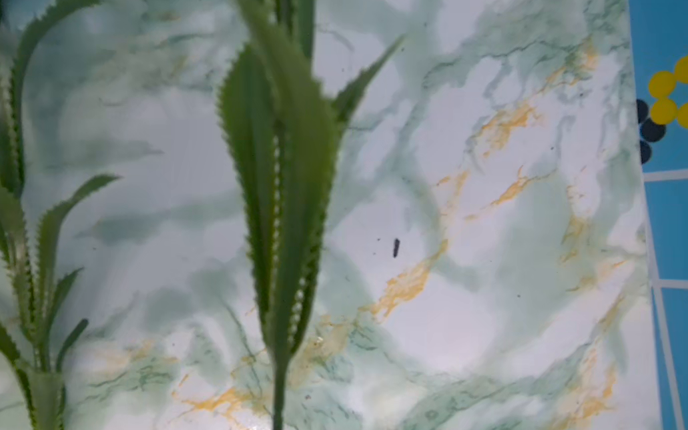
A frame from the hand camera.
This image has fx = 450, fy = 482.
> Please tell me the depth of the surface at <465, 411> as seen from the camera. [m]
0.189
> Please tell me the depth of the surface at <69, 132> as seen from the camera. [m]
0.122
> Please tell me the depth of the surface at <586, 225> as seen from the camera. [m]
0.216
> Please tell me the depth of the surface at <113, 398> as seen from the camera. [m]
0.127
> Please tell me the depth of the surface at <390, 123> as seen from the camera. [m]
0.171
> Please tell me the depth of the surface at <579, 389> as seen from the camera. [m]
0.217
